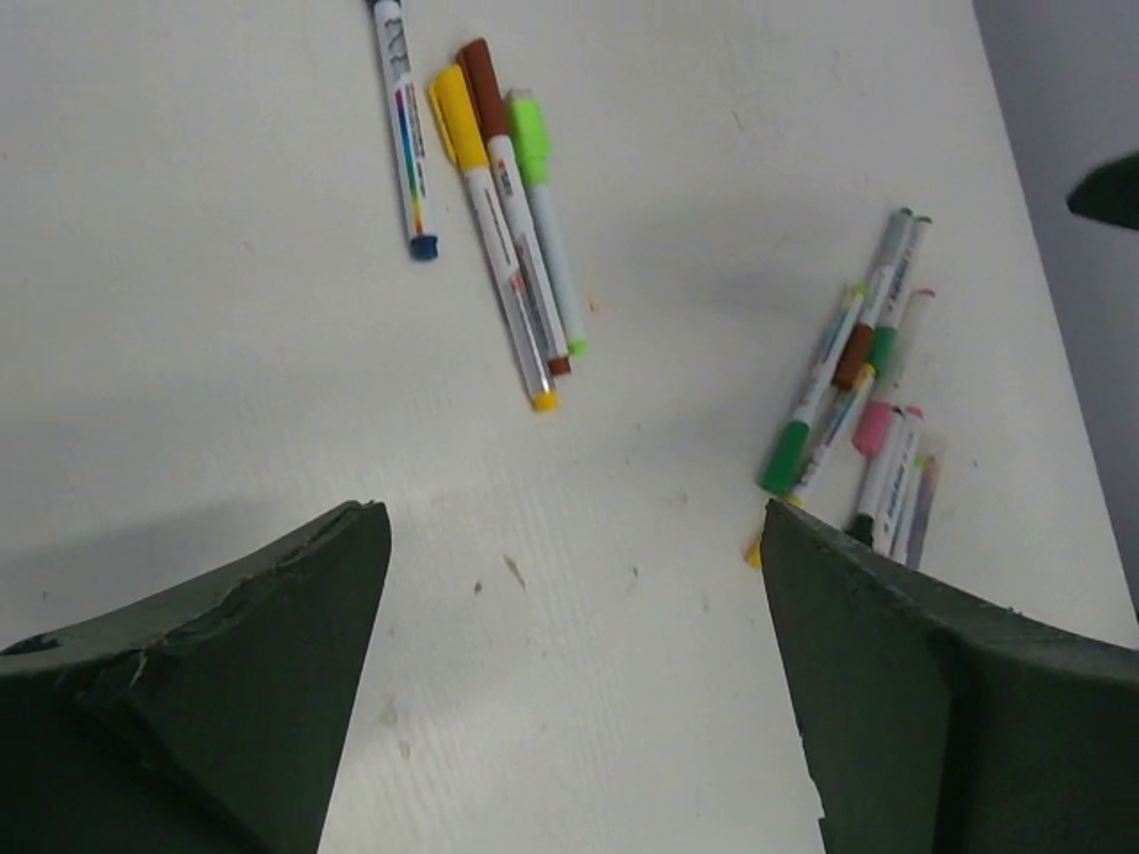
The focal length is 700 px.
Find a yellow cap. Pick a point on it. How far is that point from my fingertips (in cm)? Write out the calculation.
Where the fingertips would meet: pixel (570, 519), depth ~ 14.9 cm
Yellow cap: pixel (449, 93), depth ~ 27.2 cm
Ahead = object depth - fingertip depth = 27.2 - 14.9 = 12.3 cm
Right of the fingertips ~ -4.8 cm
Down from the fingertips ~ -15.2 cm
Straight-line distance = sqrt(ahead**2 + right**2 + down**2) = sqrt(12.3**2 + (-4.8)**2 + (-15.2)**2) = 20.1 cm
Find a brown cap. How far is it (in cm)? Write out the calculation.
Position in the image: (476, 63)
Opposite edges: (469, 43), (495, 136)
Apparent size = sqrt((495 - 469)**2 + (136 - 43)**2) = 97 px
Real size ~ 3.8 cm
Depth = focal length * real size / apparent size = 700 * 3.8 / 97 = 27.4 cm
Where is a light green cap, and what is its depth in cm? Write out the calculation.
Position in the image: (524, 111)
Opposite edges: (518, 89), (542, 183)
Apparent size = sqrt((542 - 518)**2 + (183 - 89)**2) = 97 px
Real size ~ 4.0 cm
Depth = focal length * real size / apparent size = 700 * 4.0 / 97 = 28.9 cm
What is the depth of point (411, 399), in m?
0.258
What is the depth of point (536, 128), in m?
0.286
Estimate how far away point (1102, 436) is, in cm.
53.2
